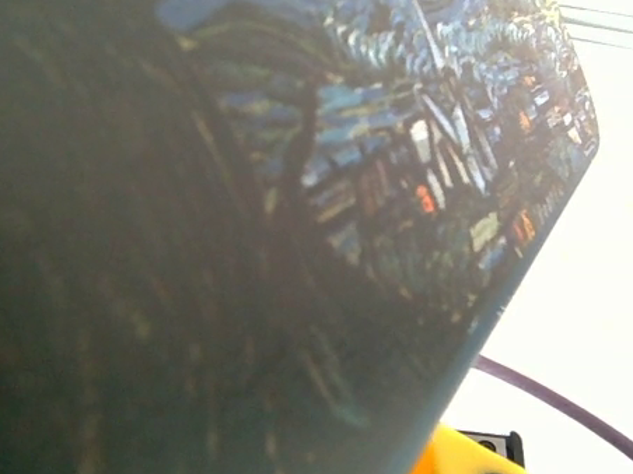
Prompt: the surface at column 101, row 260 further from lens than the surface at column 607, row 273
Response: nope

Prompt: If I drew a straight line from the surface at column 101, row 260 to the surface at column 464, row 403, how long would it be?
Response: ~66.5 centimeters

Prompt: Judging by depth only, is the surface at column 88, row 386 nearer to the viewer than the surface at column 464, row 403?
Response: yep

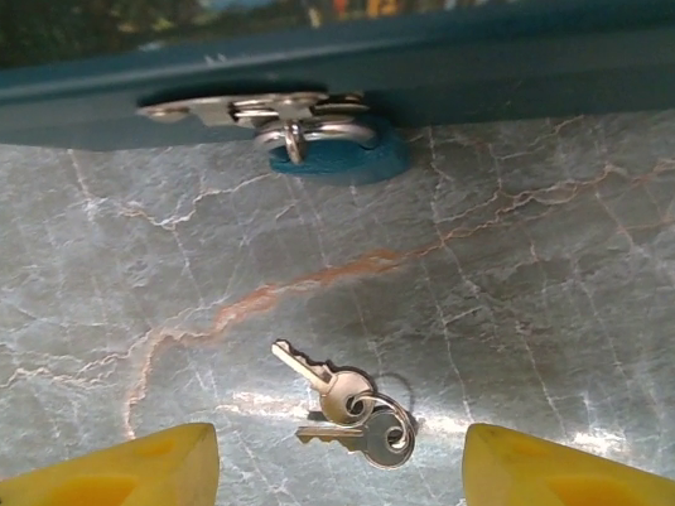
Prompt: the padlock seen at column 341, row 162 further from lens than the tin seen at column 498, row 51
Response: yep

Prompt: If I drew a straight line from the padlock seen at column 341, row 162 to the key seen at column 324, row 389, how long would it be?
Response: ~6.3 centimeters

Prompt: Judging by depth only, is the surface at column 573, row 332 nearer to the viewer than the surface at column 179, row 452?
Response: nope

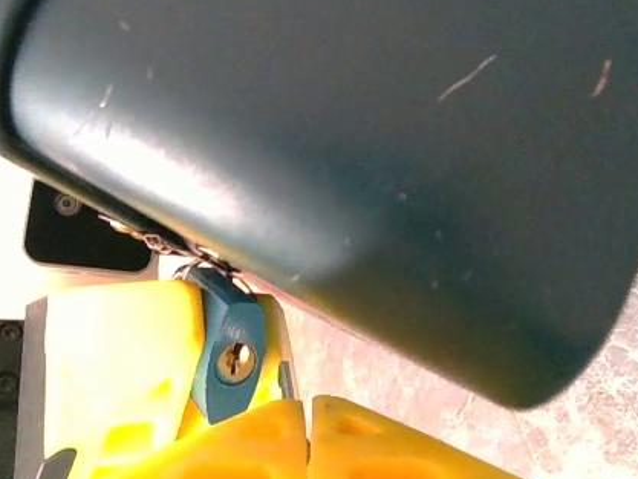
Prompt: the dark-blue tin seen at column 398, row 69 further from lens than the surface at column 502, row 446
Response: nope

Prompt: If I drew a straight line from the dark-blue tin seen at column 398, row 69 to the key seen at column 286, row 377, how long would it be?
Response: ~9.2 centimeters

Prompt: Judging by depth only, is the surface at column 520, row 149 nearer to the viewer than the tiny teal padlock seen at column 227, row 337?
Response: yep

